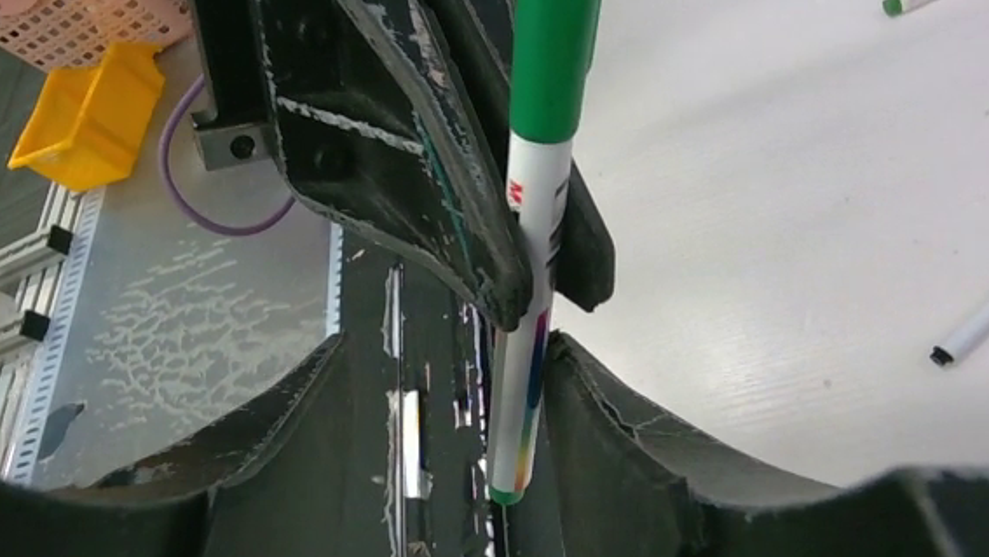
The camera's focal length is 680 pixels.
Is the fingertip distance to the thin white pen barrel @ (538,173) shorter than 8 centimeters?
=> yes
